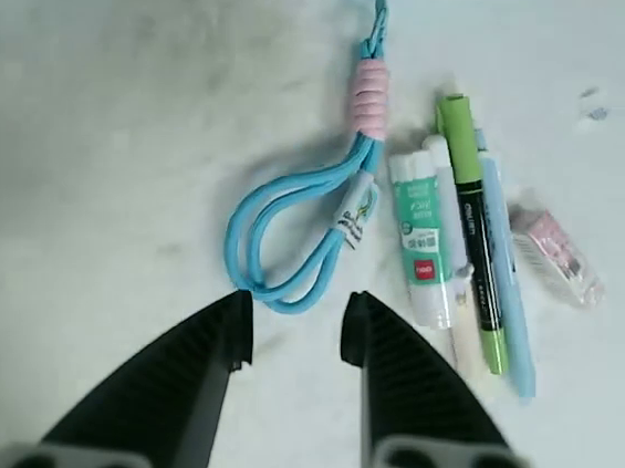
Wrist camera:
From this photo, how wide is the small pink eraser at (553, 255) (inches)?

About 0.9 in, judging by the image.

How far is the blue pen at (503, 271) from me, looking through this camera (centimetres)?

About 24.7 cm.

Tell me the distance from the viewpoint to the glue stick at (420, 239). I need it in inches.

It's about 8.9 in away.

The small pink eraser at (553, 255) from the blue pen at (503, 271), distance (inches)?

~1.3 in

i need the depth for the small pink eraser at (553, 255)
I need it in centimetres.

Depth: 25.9 cm.

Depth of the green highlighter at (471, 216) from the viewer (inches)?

Depth: 9.4 in.

